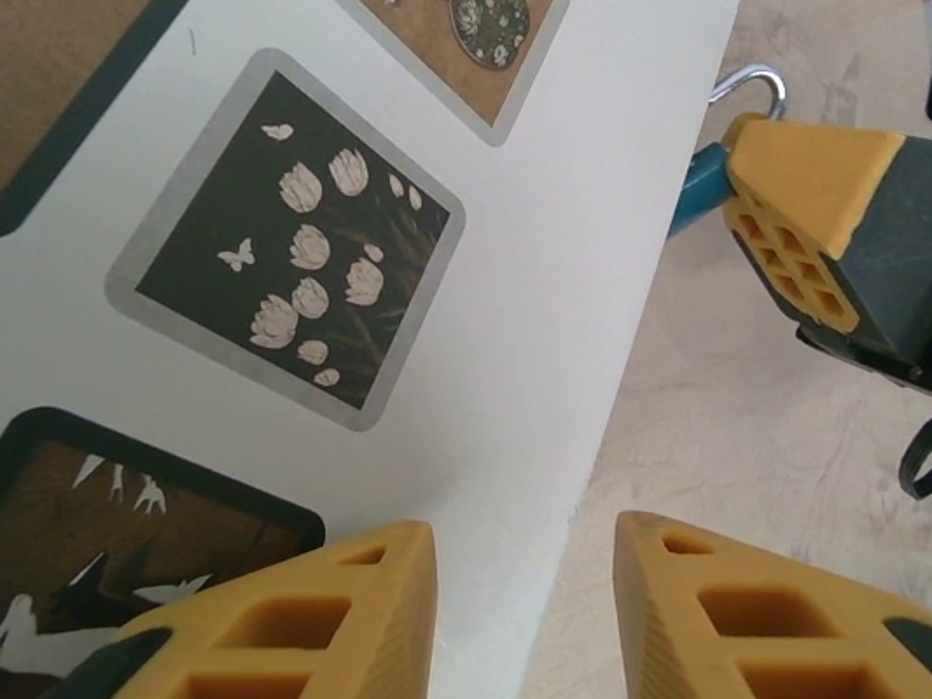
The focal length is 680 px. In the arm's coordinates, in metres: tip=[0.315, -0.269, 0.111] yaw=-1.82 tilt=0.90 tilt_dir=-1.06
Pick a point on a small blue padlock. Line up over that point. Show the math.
Small blue padlock: at (707, 187)
Going straight down, the gripper lands at: (450, 526)
Gap right in the image ≈ 0.096 m
Gap up in the image ≈ 0.075 m
Image right, in the arm's axes = (cos(yaw), sin(yaw)) = (cos(-1.82), sin(-1.82)) = (-0.247, -0.969)
Image up, in the arm's axes = (-sin(yaw), cos(yaw)) = (0.969, -0.247)
Move = gap right · image right + gap up · image up = 0.096 · (-0.247, -0.969) + 0.075 · (0.969, -0.247) = (0.049, -0.112) m
Goal = tip + move = (0.315, -0.269) + (0.049, -0.112) = (0.364, -0.381) m
Length of the move = √(0.049² + (-0.112)²) = 0.122 m
Lined up already (within 0.02 m)? 0.122 ≥ 0.02, so no
